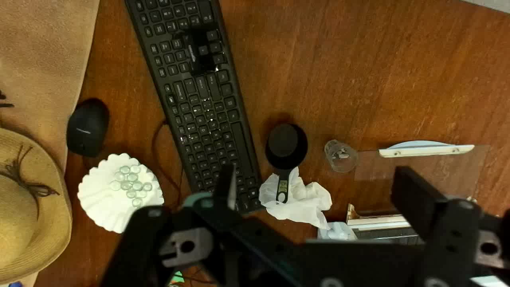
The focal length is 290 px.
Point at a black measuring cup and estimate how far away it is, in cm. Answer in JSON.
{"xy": [286, 146], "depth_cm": 56.7}
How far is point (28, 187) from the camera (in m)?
0.52
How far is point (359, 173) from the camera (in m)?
0.61
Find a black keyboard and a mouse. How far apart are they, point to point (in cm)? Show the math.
Black keyboard: at (199, 99), depth ≈ 50.3 cm
Mouse: at (87, 128), depth ≈ 49.6 cm
Difference in the image plane ≈ 19.5 cm
Depth difference = 50.3 − 49.6 = 0.7 cm
Distance = √(difference in the image plane² + depth difference²) = √(19.5² + 0.7²) = 19.5 cm
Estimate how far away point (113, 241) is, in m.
0.62
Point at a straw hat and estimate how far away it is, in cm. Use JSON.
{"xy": [27, 207], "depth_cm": 50.8}
